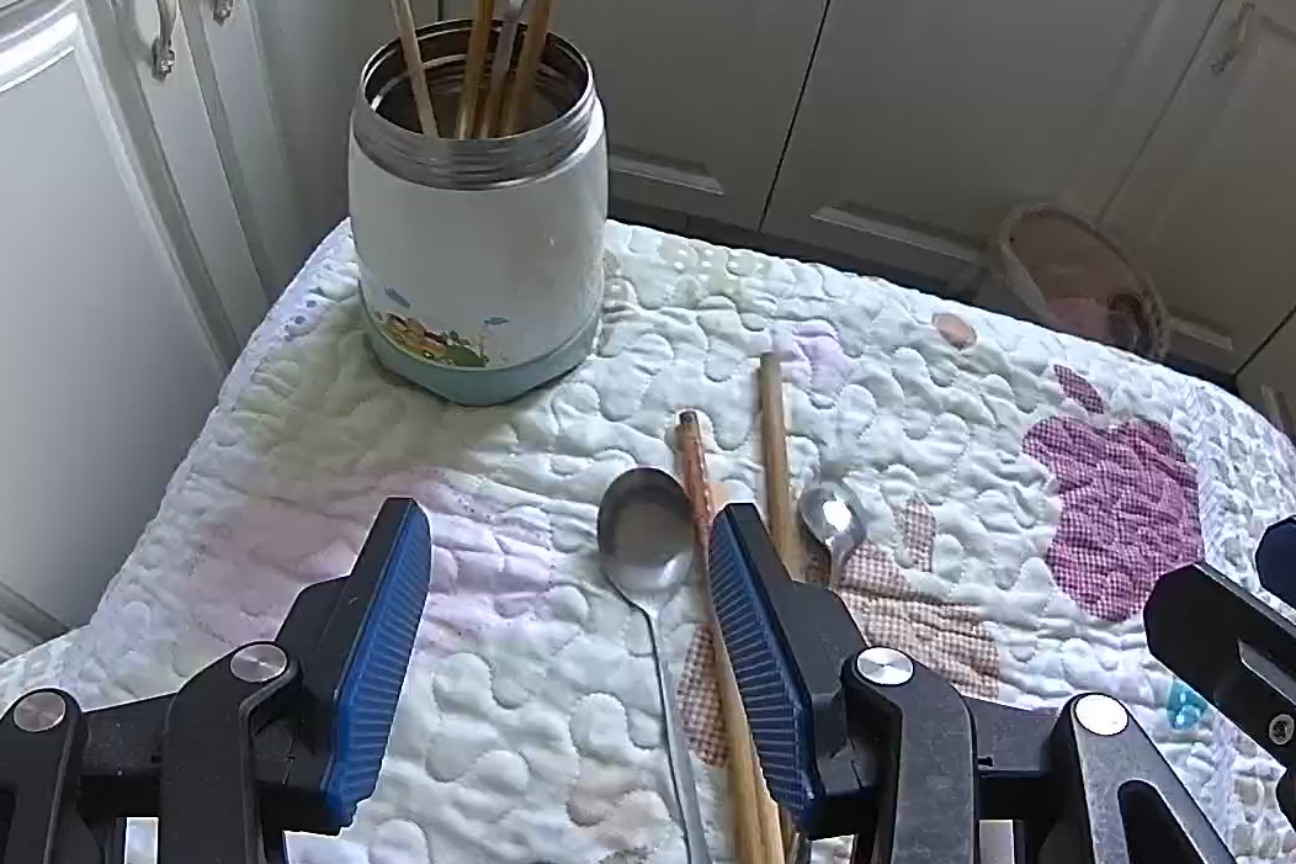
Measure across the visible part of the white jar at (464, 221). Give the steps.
Real size ≈ 9.2 cm
Opposite edges: (353, 227), (605, 214)
Size in pixels = sqrt((605 - 353)^2 + (227 - 214)^2) = 252 px
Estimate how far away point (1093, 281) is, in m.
0.839
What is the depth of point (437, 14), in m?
0.874
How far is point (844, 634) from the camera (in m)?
0.086
